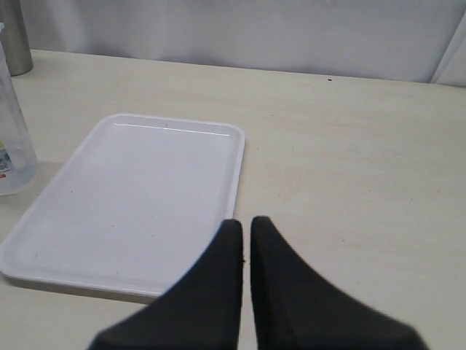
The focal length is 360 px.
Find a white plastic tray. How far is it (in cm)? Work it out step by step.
Pixel: (128, 214)
Endpoints: (44, 191), (231, 216)
Apparent size = √((231 - 44)² + (216 - 191)²) = 189 px
Physical size ≈ 20.6 cm
Depth = focal length · physical size / apparent size = 360 · 20.6 / 189 = 39.2 cm
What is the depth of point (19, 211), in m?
0.381
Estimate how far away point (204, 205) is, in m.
0.396
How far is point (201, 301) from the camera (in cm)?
6.7
